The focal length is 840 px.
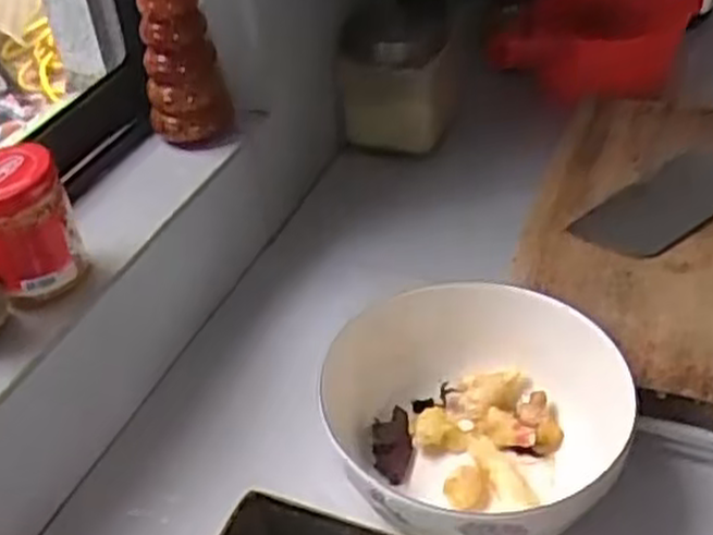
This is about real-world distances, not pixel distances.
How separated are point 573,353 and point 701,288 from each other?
17.0cm

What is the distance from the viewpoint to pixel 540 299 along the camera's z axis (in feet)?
2.067

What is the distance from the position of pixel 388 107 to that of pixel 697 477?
1.551 feet

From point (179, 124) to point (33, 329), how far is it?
244 mm

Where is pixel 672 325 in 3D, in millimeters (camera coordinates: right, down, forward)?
(252, 46, 690)

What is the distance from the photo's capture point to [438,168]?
3.147 feet

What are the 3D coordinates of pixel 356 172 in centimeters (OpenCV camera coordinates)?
(-0.1, -10.3, 92.0)

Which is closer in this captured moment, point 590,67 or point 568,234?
point 568,234

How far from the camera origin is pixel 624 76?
1.081 meters

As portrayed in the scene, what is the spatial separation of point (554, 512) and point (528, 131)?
1.985ft

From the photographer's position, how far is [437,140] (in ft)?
3.119

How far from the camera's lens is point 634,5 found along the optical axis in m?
1.137

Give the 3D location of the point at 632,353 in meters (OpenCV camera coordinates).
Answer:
(0.215, 0.067, 0.671)

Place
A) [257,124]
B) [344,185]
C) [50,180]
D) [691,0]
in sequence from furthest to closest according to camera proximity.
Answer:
[691,0]
[344,185]
[257,124]
[50,180]

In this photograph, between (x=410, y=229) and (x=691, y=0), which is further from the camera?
(x=691, y=0)

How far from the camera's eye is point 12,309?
592mm

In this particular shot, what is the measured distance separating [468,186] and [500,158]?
0.061 meters

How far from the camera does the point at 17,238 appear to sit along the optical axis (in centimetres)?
55.0

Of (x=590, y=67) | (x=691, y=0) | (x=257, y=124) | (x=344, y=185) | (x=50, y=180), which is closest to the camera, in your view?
(x=50, y=180)

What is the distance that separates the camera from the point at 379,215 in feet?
3.006

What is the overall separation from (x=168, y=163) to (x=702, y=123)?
58.1 cm

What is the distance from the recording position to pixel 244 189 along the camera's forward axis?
813 mm

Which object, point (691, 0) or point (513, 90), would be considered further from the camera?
point (691, 0)
